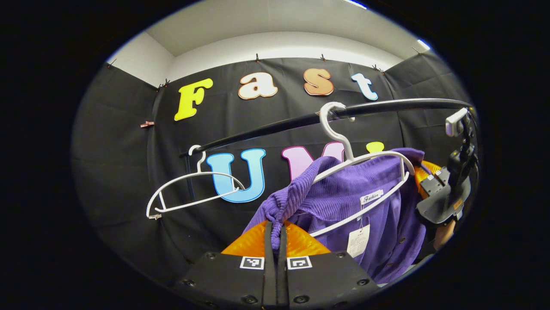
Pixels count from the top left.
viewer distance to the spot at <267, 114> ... 72.6 centimeters
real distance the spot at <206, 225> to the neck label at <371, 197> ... 90.3 centimeters
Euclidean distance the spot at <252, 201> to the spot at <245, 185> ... 10.6 centimeters
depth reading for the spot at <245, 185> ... 70.6 centimeters
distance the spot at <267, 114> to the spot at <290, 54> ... 67.9 centimeters
